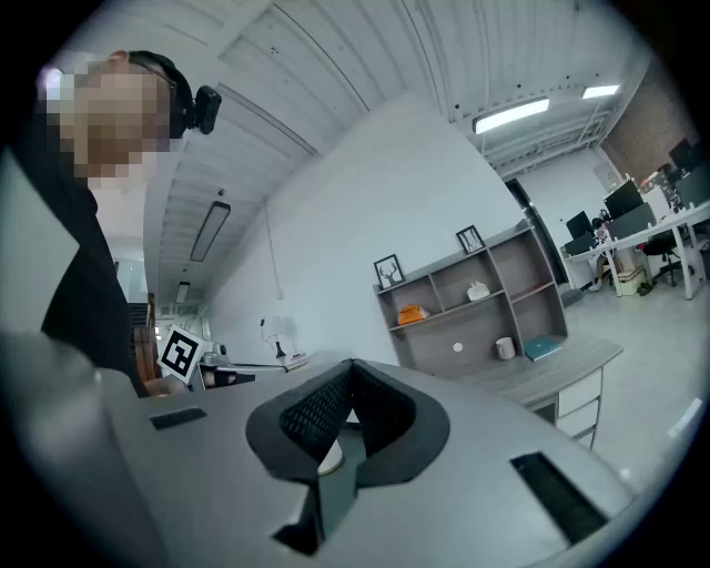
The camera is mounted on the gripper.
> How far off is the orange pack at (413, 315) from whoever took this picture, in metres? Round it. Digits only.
0.84
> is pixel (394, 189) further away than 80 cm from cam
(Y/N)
Y
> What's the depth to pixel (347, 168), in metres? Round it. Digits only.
1.27
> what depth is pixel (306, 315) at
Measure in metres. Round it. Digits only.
1.38
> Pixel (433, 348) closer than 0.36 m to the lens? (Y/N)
N
